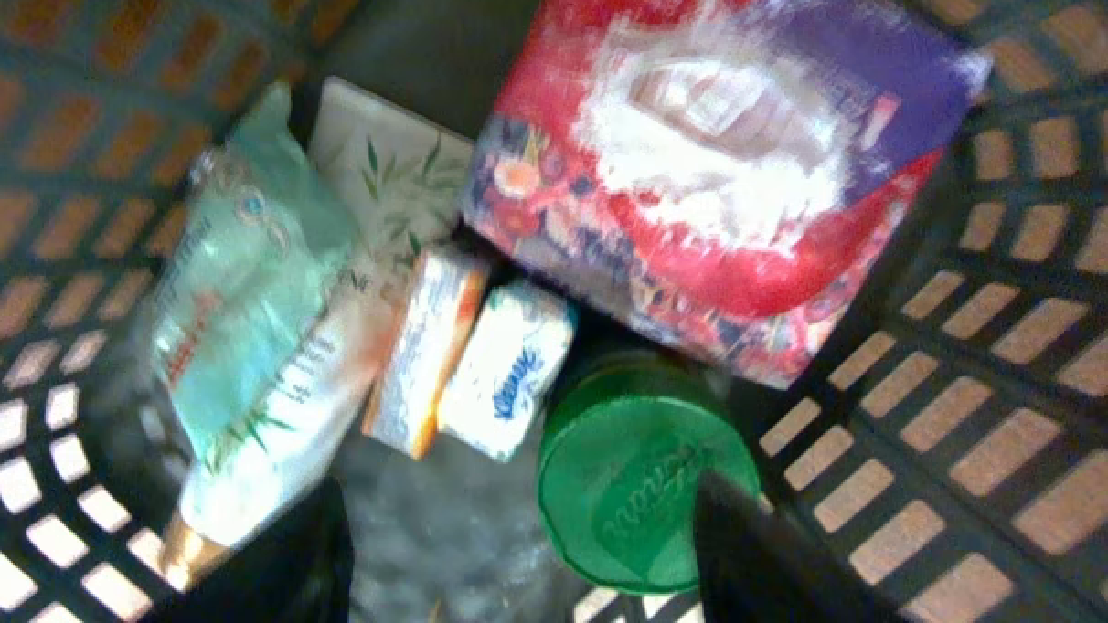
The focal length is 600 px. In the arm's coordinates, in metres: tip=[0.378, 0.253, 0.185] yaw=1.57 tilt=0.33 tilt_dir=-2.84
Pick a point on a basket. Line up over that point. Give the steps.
Basket: at (931, 441)
Spot straight below the gripper: (549, 367)
Offset right in the picture ≈ 0.114 m
Offset up in the picture ≈ -0.018 m
Picture right, in the arm's axes = (cos(yaw), sin(yaw)) = (cos(1.57), sin(1.57)) = (0.001, 1.000)
Picture up, in the arm's axes = (-sin(yaw), cos(yaw)) = (-1.000, 0.001)
Move = offset right × picture right + offset up × picture up = 0.114 × (0.001, 1.000) + (-0.018) × (-1.000, 0.001) = (0.018, 0.114) m
Goal = tip + move = (0.378, 0.253) + (0.018, 0.114) = (0.396, 0.367) m
Length of the move = √(0.018² + 0.114²) = 0.115 m
Already lined up (within 0.02 m)? 0.115 ≥ 0.02, so no
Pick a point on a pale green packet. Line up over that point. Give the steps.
Pale green packet: at (264, 247)
Spot straight below the gripper: (549, 367)
Offset right in the picture ≈ -0.099 m
Offset up in the picture ≈ 0.034 m
Picture right, in the arm's axes = (cos(yaw), sin(yaw)) = (cos(1.57), sin(1.57)) = (0.001, 1.000)
Picture up, in the arm's axes = (-sin(yaw), cos(yaw)) = (-1.000, 0.001)
Move = offset right × picture right + offset up × picture up = -0.099 × (0.001, 1.000) + 0.034 × (-1.000, 0.001) = (-0.034, -0.099) m
Goal = tip + move = (0.378, 0.253) + (-0.034, -0.099) = (0.344, 0.154) m
Length of the move = √((-0.034)² + (-0.099)²) = 0.105 m
Already lined up (within 0.02 m)? 0.105 ≥ 0.02, so no
